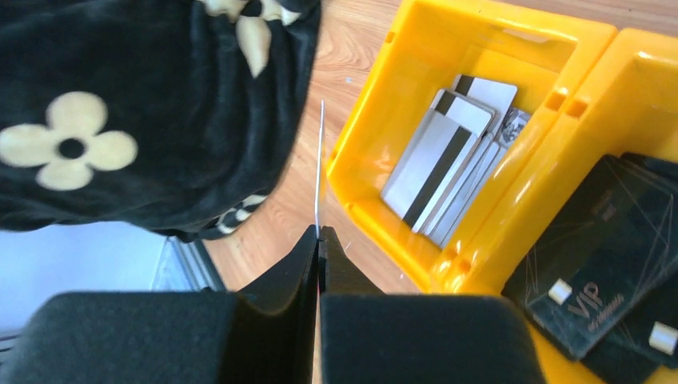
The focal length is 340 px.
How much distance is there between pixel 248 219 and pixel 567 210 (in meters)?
0.391

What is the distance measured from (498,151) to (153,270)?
75.4 centimetres

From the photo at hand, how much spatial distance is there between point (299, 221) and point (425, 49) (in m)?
0.240

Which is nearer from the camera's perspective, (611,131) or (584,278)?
(611,131)

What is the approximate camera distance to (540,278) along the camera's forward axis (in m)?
0.204

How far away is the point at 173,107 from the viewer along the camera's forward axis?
0.352m

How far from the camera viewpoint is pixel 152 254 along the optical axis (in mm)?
729

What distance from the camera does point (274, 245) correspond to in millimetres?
438

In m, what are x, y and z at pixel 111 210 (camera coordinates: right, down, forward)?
(-0.267, 0.024, 0.407)

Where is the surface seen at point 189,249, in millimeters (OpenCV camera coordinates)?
(-269, 109, 633)

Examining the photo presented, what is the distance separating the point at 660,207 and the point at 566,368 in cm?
9.7

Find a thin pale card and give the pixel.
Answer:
(321, 161)

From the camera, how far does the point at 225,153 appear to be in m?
0.396

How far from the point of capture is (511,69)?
0.237 metres

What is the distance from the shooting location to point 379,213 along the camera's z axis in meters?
0.280

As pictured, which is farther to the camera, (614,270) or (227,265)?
(227,265)

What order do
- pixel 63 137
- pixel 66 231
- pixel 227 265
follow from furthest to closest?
1. pixel 66 231
2. pixel 227 265
3. pixel 63 137

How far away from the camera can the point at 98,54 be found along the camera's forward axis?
0.313 meters
